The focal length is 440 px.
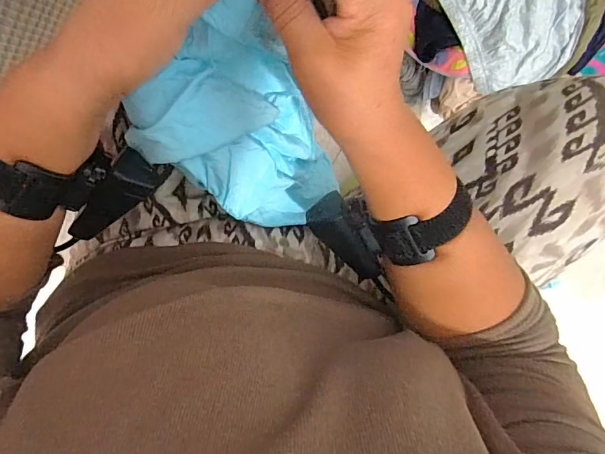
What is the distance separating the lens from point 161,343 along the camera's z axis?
0.225 m

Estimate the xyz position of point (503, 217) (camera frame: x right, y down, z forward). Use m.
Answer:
(0.164, -0.010, 0.371)

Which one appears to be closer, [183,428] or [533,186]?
[183,428]

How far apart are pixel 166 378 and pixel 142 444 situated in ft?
0.098

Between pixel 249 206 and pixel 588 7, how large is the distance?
624mm

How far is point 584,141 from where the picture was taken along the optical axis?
34.1cm

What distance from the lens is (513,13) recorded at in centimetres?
61.6

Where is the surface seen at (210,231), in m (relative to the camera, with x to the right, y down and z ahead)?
(-0.076, 0.002, 0.353)

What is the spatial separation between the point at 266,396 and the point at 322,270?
148 mm

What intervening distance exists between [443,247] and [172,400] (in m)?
0.184

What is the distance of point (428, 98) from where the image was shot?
0.727 meters

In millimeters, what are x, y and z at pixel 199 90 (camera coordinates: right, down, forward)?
(-67, -89, 269)

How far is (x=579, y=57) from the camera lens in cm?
65.8

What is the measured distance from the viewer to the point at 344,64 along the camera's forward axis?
0.214 meters

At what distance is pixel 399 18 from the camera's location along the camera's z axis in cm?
20.6

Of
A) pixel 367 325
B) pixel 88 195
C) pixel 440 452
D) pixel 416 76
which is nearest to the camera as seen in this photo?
pixel 440 452

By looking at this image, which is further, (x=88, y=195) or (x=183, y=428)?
(x=88, y=195)

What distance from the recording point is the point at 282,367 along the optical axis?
9.48 inches

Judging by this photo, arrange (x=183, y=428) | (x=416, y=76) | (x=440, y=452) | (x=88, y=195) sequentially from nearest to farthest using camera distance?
1. (x=183, y=428)
2. (x=440, y=452)
3. (x=88, y=195)
4. (x=416, y=76)

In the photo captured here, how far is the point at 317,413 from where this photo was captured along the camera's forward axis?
0.733 ft

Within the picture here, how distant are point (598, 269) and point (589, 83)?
763 mm

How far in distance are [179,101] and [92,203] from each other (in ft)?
0.295
